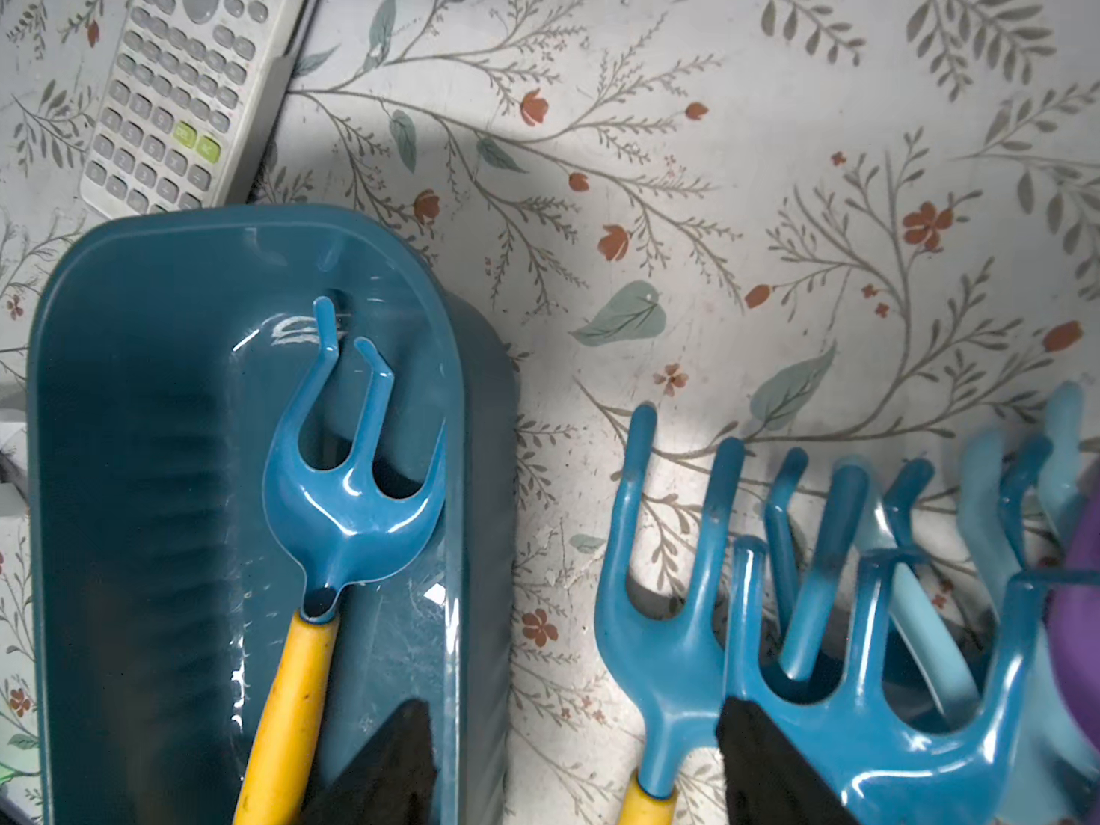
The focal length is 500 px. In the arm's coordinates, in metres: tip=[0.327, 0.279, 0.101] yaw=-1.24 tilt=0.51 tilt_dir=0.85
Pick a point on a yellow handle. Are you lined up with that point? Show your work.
Yellow handle: at (283, 749)
Going straight down, the gripper lands at: (654, 580)
Offset right in the image ≈ -0.147 m
Offset up in the image ≈ -0.071 m
Image right, in the arm's axes = (cos(yaw), sin(yaw)) = (cos(-1.24), sin(-1.24)) = (0.325, -0.946)
Image up, in the arm's axes = (-sin(yaw), cos(yaw)) = (0.946, 0.325)
Move = offset right × image right + offset up × image up = -0.147 × (0.325, -0.946) + (-0.071) × (0.946, 0.325) = (-0.115, 0.116) m
New position = tip + move = (0.327, 0.279) + (-0.115, 0.116) = (0.212, 0.395) m
Length of the move = √((-0.115)² + 0.116²) = 0.163 m
Lined up (within 0.02 m)? 0.163 ≥ 0.02, so no
